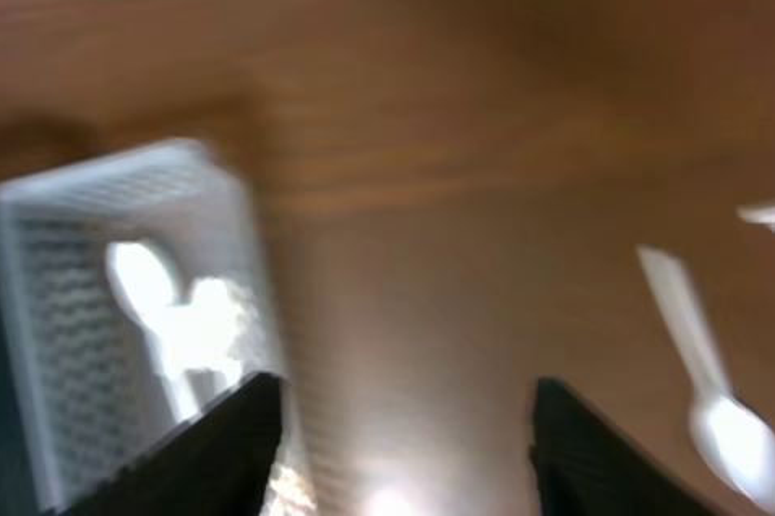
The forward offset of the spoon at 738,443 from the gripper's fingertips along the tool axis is 7.3 in.
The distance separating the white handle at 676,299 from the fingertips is 12.7 in.
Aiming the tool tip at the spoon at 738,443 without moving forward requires 8.8 in right and 8.2 in down.
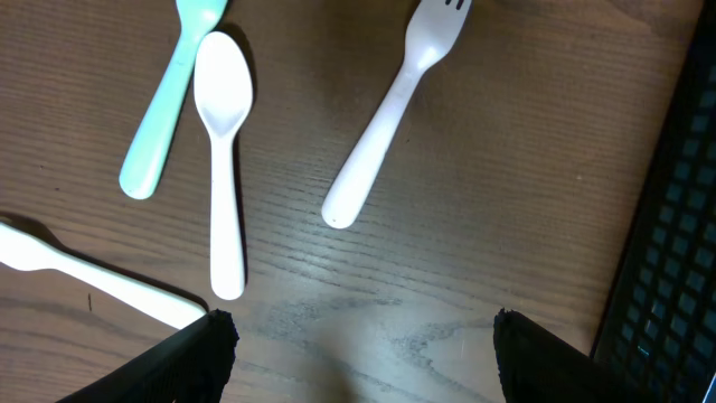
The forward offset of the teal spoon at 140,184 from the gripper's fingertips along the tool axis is 5.0 in.
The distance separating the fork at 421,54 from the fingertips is 6.0 in.
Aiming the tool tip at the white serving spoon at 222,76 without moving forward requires 3.0 in left and 1.8 in up.
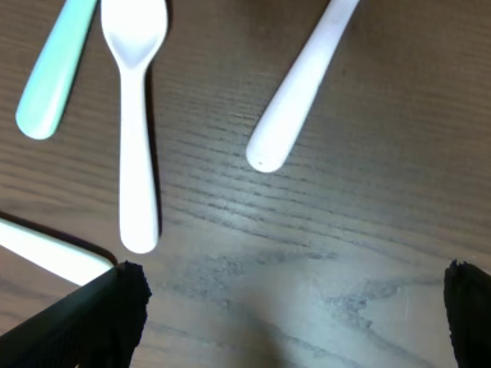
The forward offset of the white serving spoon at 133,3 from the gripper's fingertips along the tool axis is 5.4 in.
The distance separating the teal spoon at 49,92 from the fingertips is 7.1 in.
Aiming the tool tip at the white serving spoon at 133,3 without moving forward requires 3.0 in left and 1.7 in up.
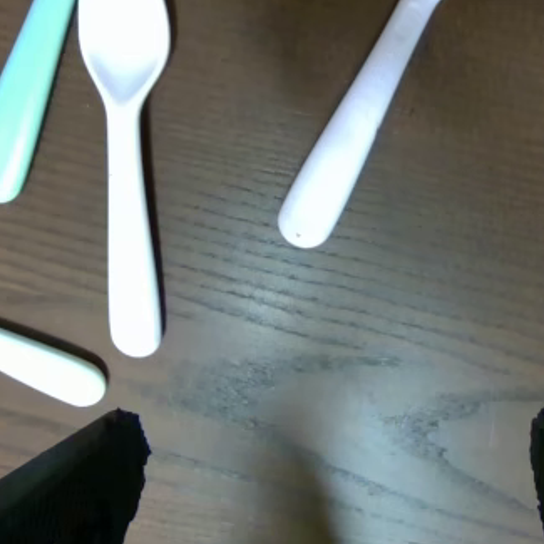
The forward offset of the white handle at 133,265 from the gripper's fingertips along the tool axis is 4.9 in.
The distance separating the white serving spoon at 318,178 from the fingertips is 5.1 in.
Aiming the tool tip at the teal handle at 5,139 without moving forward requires 4.9 in left and 0.7 in up.
